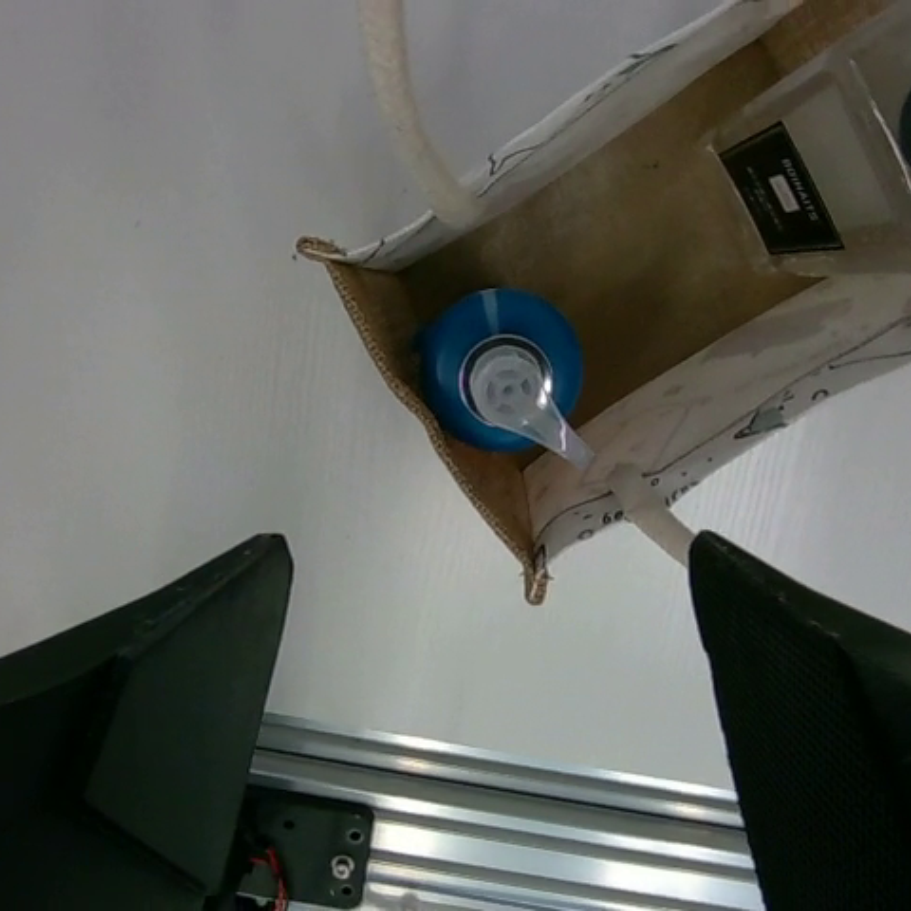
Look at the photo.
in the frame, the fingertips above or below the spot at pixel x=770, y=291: below
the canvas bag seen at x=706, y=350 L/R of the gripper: right
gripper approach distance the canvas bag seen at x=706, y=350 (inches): 7.1
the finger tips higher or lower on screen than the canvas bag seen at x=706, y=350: lower
